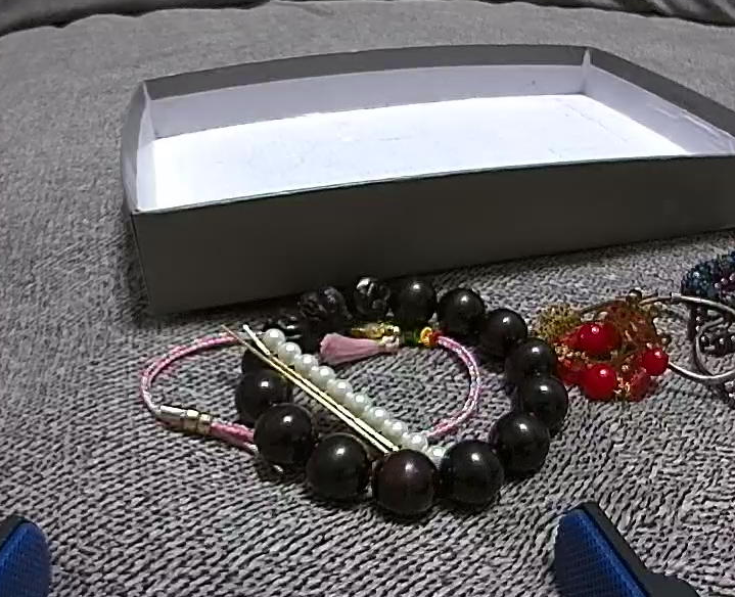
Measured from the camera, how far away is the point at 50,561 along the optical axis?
4.19 inches

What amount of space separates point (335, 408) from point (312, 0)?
0.713 m

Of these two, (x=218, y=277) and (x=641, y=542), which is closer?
(x=641, y=542)

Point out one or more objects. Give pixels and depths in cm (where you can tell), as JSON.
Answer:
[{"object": "pearl strand", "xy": [355, 399]}, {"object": "dark bead bracelet", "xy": [518, 434]}, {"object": "shallow grey box", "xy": [457, 240], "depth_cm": 20.5}, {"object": "pink cord bracelet", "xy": [166, 388]}]

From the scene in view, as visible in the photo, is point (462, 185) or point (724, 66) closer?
point (462, 185)

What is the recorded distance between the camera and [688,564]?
0.110 meters

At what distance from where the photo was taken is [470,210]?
0.200m

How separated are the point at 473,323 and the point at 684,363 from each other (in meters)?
0.069

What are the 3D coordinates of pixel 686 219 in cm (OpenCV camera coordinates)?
(13.1, -3.4, 23.5)

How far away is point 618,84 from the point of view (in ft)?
1.223

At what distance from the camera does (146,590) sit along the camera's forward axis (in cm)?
10.4

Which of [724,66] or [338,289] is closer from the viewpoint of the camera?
[338,289]

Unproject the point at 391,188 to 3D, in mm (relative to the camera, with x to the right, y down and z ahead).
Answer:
(7, -33, 187)

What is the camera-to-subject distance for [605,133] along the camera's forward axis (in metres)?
0.339

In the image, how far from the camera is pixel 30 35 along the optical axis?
0.642 metres

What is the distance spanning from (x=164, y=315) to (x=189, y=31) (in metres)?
0.508

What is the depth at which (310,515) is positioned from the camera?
12.7cm

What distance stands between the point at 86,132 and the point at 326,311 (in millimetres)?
252
